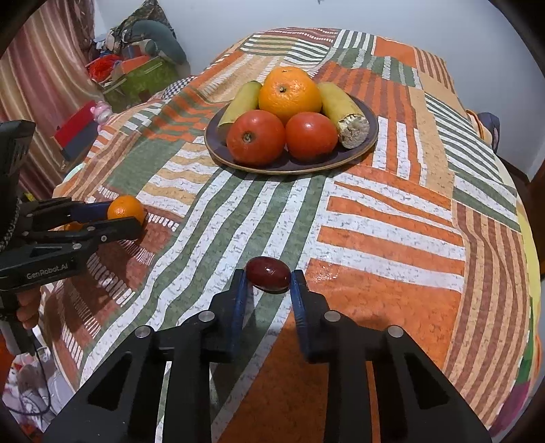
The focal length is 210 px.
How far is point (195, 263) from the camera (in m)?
0.14
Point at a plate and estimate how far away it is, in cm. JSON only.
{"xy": [371, 128], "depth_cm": 17.9}
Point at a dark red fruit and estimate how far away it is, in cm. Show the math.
Pixel: (268, 273)
Edge pixels: (264, 291), (271, 257)
Apparent size = sqrt((271 - 264)^2 + (291 - 257)^2) = 35 px
Physical size: about 2.1 cm
Depth = focal length * physical size / apparent size = 210 * 2.1 / 35 = 12.6 cm
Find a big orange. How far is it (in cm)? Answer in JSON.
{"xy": [290, 90], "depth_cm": 17.2}
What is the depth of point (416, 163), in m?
0.16
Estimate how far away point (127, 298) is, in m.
0.13
